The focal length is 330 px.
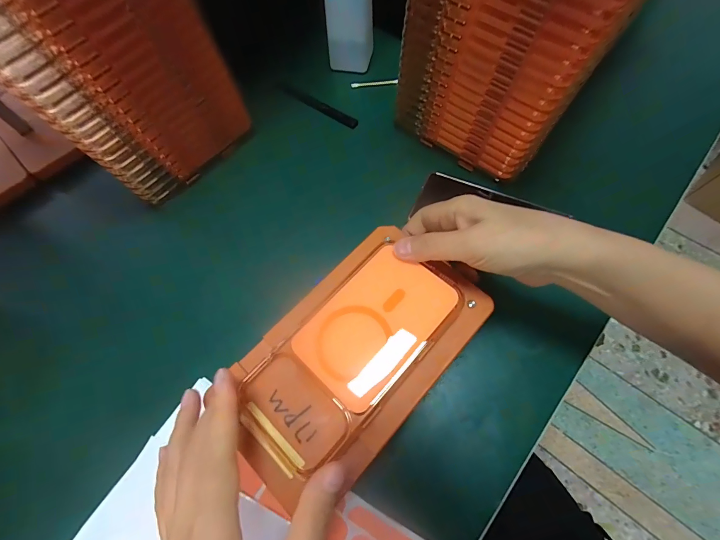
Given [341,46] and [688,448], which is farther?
[688,448]

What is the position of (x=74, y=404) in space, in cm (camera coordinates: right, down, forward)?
(-36.7, 17.3, 42.7)

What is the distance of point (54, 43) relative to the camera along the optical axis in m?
0.24

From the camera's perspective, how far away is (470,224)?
0.24 metres

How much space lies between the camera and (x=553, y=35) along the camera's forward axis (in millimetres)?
245

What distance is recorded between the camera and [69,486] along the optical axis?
384 millimetres

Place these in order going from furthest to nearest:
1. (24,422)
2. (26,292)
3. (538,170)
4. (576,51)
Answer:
(538,170) → (26,292) → (24,422) → (576,51)

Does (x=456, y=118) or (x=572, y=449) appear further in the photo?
(x=572, y=449)

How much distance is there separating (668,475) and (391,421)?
113.9 cm

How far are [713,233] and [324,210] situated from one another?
54.46 inches

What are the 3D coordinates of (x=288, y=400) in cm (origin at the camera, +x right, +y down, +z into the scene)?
(-4.8, 8.8, 22.4)

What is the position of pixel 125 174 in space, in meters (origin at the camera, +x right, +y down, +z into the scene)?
(-0.243, -0.099, 0.344)

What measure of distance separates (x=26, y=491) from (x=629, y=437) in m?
1.27

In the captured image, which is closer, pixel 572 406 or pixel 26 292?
pixel 26 292

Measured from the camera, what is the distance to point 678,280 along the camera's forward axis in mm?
208

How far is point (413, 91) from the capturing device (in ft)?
1.22

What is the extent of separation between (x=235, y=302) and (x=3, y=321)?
1.155 ft

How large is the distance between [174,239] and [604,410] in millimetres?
1205

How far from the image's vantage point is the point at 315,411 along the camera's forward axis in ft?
0.72

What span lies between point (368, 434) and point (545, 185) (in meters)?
0.78

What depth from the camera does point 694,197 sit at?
1.30m

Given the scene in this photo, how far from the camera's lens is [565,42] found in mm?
243

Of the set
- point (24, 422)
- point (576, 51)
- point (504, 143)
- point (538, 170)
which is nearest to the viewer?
point (576, 51)
